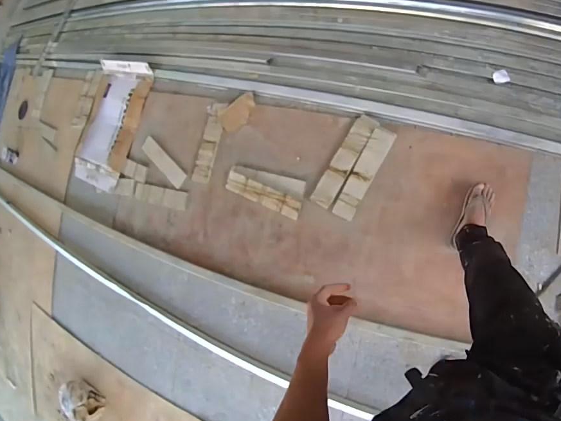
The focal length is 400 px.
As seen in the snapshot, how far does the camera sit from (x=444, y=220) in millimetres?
1240

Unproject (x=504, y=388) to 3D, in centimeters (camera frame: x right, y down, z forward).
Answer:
(27.4, 24.6, 42.4)

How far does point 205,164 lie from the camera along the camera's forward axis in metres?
1.70

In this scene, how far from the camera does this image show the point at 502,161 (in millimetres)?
1197

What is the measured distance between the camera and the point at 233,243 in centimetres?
160.3

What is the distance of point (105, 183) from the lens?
1941 millimetres

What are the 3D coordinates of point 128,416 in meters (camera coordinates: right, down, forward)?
(-0.874, 1.031, 1.760)

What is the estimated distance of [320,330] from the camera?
1.895ft

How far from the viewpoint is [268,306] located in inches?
59.59

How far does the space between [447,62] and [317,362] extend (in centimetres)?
123.3

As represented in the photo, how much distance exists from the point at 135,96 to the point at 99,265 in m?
0.86

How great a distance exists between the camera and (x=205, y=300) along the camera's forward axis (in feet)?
5.40

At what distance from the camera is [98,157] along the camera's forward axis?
1978mm

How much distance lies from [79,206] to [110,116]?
507 millimetres

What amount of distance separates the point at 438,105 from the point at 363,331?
866mm

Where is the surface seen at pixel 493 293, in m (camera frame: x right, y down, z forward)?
(0.380, 0.160, 0.638)

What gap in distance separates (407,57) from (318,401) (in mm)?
1293
